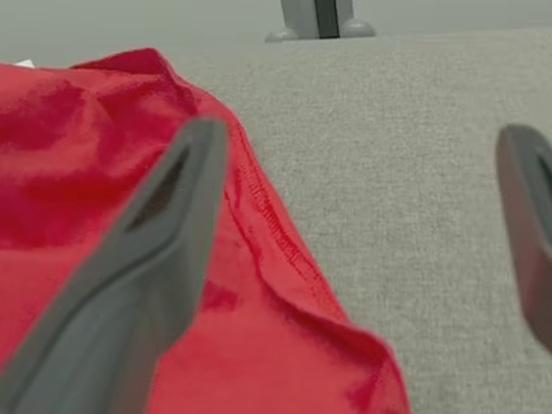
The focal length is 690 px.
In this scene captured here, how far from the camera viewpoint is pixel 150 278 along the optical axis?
0.084 metres

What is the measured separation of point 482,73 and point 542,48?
0.166ft

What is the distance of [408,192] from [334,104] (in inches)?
3.37

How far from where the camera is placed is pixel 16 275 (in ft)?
0.762

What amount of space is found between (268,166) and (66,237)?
0.089m

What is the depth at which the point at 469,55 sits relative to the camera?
37.7 cm

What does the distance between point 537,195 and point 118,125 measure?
0.237 m

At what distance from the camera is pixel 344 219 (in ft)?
0.879

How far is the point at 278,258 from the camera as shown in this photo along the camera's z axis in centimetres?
24.5

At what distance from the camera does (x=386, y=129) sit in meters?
0.314

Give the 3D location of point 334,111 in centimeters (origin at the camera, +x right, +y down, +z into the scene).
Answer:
(2.9, -4.7, 33.8)

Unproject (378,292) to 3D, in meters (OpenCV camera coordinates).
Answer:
(0.035, 0.029, 0.236)

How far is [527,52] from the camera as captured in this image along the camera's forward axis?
369 millimetres

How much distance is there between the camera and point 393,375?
17.5 centimetres

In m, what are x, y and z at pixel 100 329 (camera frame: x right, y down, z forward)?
(-0.018, 0.012, 0.077)

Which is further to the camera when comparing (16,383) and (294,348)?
(294,348)

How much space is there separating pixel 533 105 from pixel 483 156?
2.01 inches

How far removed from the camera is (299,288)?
0.752 ft
